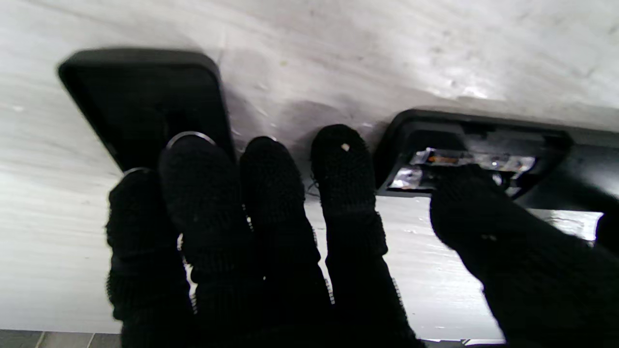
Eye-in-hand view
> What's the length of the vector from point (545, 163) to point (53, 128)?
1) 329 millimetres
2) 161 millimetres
2
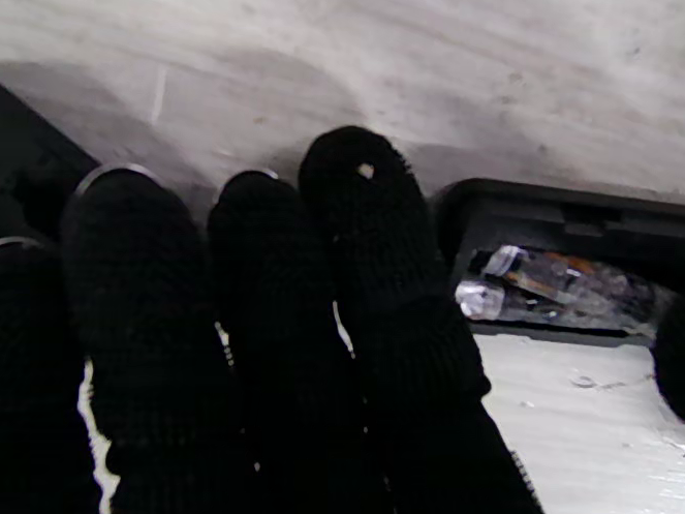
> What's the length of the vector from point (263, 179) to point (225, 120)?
11 millimetres
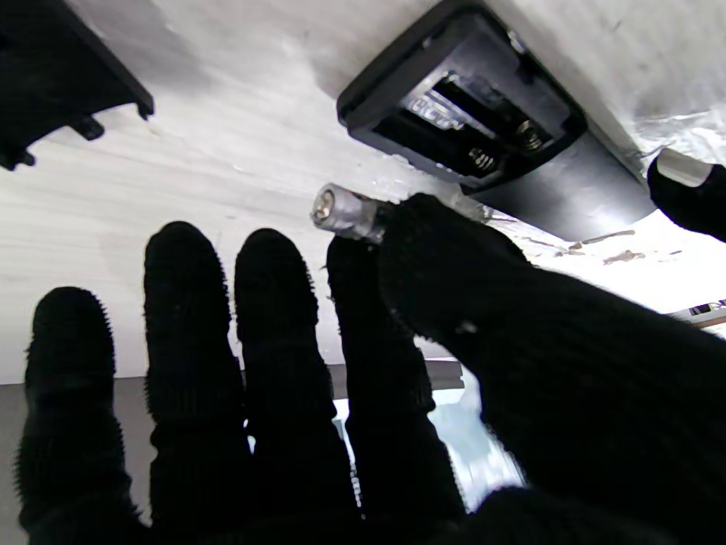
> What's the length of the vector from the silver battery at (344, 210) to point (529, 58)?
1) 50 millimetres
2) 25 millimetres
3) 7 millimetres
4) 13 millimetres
1
